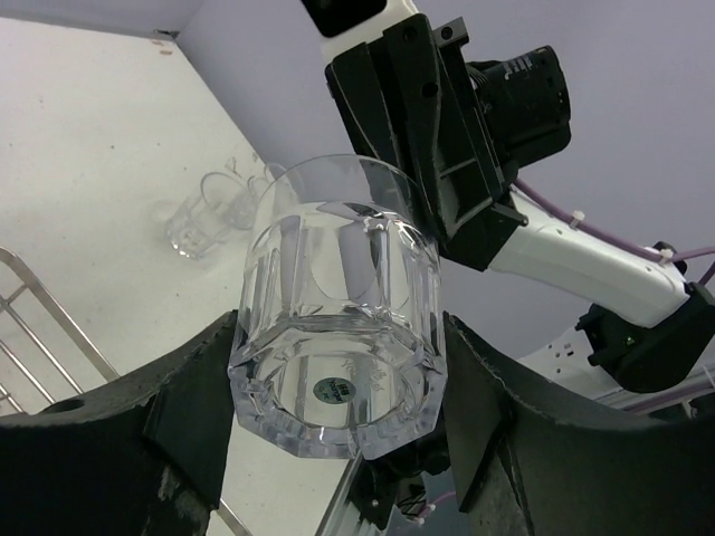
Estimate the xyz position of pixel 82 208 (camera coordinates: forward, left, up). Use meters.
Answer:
(0.472, 0.309, 0.069)

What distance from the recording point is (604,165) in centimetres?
68.4

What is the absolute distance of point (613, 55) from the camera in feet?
2.069

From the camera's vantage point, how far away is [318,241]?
14.6 centimetres

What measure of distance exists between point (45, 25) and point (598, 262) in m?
0.715

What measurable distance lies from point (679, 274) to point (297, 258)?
405 millimetres

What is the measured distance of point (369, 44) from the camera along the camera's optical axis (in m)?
0.220

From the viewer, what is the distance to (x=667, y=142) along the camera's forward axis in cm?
64.7

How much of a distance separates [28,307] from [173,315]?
139 mm

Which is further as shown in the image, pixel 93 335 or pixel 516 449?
pixel 93 335

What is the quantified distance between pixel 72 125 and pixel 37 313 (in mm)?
255

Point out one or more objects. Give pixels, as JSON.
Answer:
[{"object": "clear tumbler", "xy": [336, 323]}]

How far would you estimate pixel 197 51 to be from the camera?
82.5 cm

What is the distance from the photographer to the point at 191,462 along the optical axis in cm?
9.5

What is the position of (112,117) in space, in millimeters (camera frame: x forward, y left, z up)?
(570, 334, 203)

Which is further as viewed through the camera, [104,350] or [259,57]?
[259,57]

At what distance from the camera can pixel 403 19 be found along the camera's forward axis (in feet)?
0.686

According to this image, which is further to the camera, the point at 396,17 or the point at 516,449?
the point at 396,17
